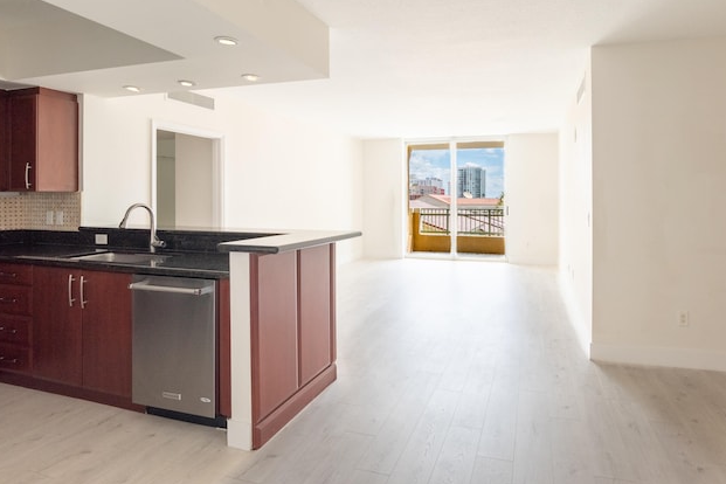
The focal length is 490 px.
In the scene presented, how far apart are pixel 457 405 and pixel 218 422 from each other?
137 cm

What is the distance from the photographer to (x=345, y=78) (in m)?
4.97

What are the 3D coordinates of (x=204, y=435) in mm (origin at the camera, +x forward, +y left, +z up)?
(2525, 828, -1007)

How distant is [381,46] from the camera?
389 centimetres

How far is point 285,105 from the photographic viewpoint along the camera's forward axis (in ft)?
20.6

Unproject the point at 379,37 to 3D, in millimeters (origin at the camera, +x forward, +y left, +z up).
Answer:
(3696, -124, 1549)

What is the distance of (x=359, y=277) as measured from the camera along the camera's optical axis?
25.0ft

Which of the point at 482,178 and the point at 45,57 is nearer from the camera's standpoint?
the point at 45,57

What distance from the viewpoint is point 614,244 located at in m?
3.76

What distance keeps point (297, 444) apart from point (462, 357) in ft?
5.73

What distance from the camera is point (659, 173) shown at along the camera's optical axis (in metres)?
3.63

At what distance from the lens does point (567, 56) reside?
13.7 feet

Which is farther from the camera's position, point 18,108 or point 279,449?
point 18,108

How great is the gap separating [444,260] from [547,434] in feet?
24.1

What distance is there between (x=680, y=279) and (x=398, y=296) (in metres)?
3.20

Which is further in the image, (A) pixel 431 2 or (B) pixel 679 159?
(B) pixel 679 159

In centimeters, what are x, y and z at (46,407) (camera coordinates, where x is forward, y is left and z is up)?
(286, 187, -98)

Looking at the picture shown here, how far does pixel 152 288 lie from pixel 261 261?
634 millimetres

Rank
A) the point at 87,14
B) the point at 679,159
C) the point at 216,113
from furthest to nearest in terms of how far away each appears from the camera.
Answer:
the point at 216,113
the point at 679,159
the point at 87,14

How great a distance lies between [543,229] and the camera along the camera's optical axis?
918 centimetres

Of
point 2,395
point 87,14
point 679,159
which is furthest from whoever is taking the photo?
point 679,159

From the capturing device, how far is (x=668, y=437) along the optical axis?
249 cm

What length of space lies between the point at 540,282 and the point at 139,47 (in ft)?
19.8
